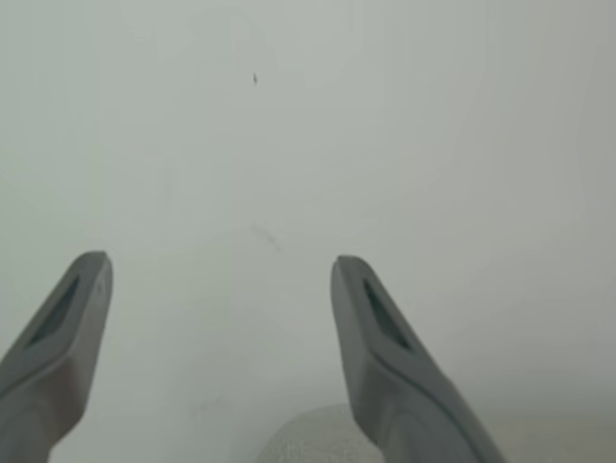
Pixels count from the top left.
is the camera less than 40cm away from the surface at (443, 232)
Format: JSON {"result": false}
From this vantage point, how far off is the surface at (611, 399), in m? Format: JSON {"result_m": 0.638}
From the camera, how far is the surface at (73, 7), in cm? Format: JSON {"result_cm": 47.0}
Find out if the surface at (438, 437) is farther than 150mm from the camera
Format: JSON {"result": false}
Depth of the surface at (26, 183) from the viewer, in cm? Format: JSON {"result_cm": 53.4}
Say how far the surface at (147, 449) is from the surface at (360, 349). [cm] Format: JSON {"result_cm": 67.2}
